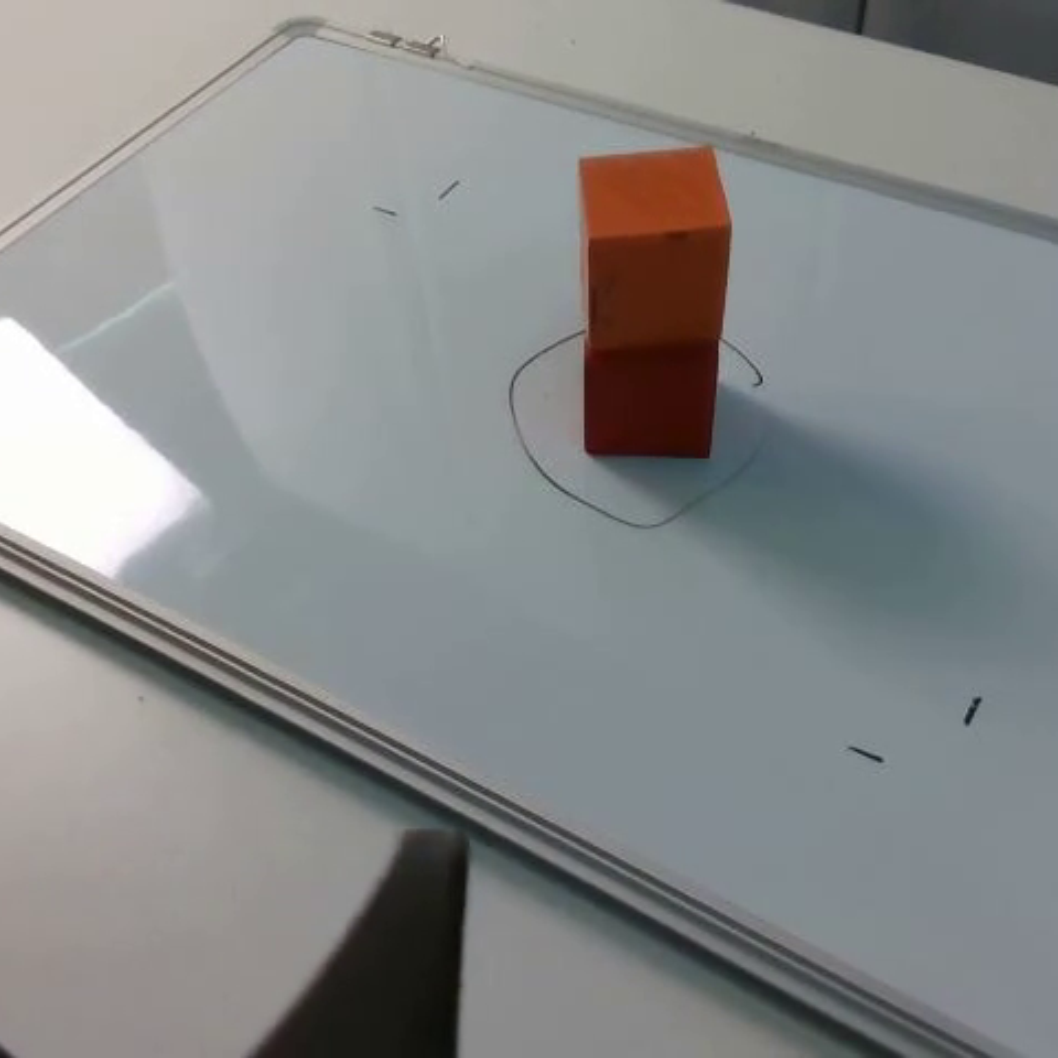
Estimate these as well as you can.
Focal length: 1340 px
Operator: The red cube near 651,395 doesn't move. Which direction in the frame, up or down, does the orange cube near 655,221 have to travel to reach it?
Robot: Down
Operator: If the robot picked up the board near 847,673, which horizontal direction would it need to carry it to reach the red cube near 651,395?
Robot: Left
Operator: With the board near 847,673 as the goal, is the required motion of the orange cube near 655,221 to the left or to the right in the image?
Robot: Right
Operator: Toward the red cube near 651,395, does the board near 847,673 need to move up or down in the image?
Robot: Up
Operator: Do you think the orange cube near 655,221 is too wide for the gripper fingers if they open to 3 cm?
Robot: Yes
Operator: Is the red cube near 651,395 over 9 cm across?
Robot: No
